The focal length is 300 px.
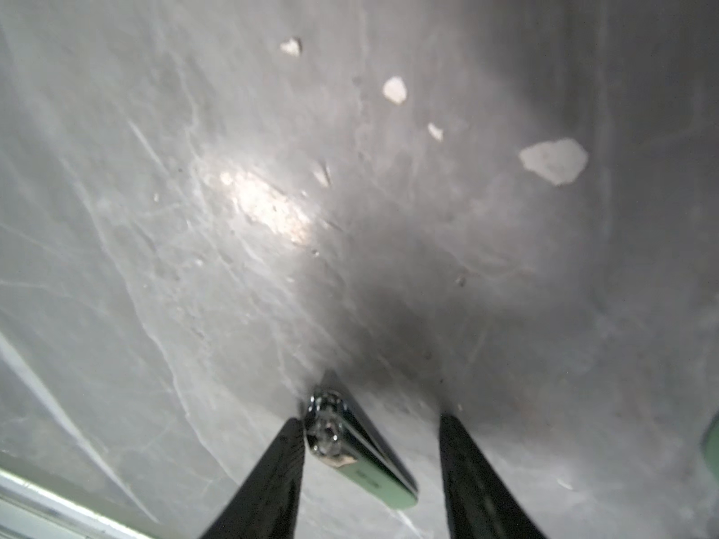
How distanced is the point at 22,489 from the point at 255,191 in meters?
0.162

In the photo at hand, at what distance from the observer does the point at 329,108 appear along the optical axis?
6.2 centimetres

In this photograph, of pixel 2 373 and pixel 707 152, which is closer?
pixel 707 152

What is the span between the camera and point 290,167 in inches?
2.62

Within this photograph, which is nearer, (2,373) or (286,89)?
(286,89)

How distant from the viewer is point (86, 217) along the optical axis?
7.4cm

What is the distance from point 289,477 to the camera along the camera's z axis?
88 millimetres

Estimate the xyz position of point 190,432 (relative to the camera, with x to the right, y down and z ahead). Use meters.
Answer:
(-0.058, 0.052, 0.103)

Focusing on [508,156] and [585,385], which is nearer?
[508,156]

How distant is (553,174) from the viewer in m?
0.064

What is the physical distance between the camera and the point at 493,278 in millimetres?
74

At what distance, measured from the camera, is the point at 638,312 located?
0.248 feet

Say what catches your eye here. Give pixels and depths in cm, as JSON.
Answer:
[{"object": "mint-green clipper", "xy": [361, 457], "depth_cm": 9.2}]

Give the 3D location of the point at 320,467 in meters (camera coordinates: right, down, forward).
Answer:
(-0.014, 0.064, 0.105)

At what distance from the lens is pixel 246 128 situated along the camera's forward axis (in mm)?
64

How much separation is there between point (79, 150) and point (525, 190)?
100 mm

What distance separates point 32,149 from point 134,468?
10.6 centimetres

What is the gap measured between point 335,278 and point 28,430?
12.9 cm
